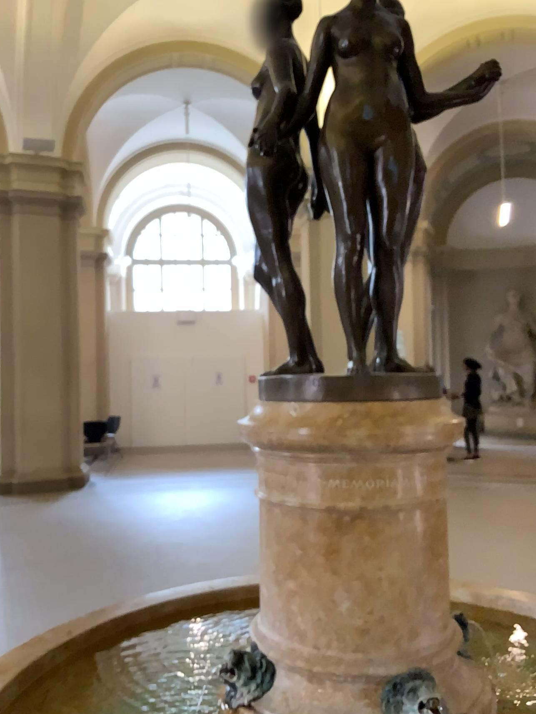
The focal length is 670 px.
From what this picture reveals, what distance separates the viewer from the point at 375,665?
55.3 inches

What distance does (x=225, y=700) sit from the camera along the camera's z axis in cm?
150

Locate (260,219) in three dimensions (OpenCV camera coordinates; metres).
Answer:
(-0.02, -0.33, 1.60)

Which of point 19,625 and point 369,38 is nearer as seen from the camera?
point 369,38

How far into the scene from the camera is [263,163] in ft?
4.97

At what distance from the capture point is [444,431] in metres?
1.44

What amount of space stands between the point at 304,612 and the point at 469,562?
1.96 meters

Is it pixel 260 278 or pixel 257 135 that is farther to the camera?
pixel 260 278

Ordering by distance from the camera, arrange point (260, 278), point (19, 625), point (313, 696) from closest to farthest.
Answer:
point (313, 696)
point (260, 278)
point (19, 625)

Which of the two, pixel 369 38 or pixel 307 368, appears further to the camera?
pixel 307 368

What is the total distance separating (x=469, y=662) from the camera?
1.60m

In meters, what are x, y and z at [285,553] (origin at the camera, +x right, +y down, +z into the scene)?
(0.04, 0.43, 1.47)

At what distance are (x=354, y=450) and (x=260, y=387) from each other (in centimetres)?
28

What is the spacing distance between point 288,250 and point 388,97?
408 mm

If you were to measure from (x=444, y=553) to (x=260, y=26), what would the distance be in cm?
133

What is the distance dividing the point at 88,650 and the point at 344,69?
177 centimetres

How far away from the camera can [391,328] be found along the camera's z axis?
1606 mm

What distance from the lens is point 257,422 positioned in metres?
1.48

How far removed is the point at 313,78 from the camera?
156 centimetres

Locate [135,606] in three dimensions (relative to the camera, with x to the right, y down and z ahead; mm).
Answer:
(-441, 830, 2231)

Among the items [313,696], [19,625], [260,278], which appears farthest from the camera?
[19,625]

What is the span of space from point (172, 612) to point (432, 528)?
117cm

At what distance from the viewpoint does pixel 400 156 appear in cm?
147
